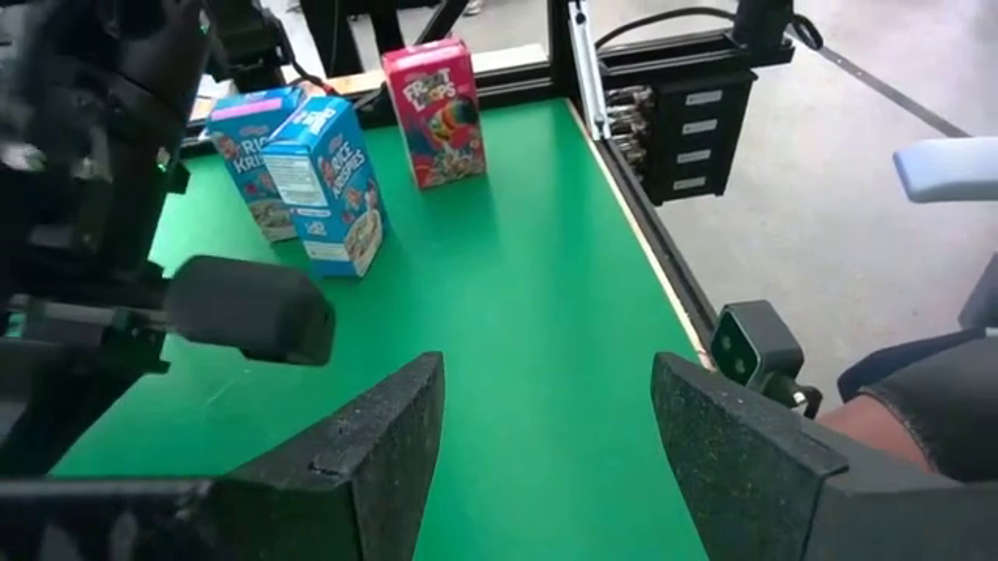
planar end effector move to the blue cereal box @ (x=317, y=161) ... 5 in left, 1 in up
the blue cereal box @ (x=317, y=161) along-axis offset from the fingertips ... 10 in
